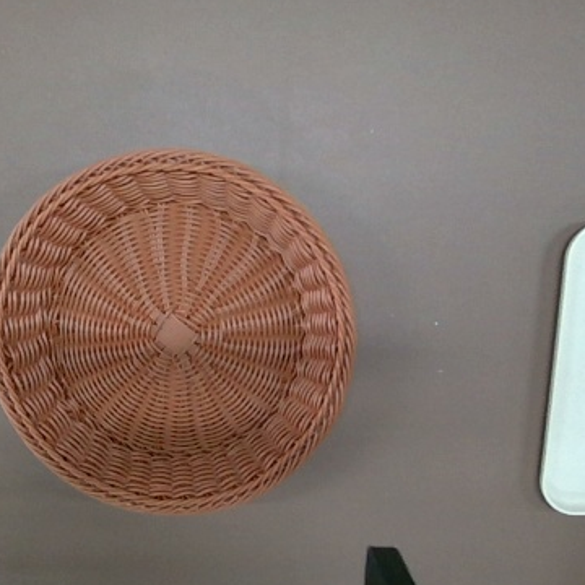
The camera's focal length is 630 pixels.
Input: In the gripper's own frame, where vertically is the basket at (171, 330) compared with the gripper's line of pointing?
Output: 0.9 cm up.
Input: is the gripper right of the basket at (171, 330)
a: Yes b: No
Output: a
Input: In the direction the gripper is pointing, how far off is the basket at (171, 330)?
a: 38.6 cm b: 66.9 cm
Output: a
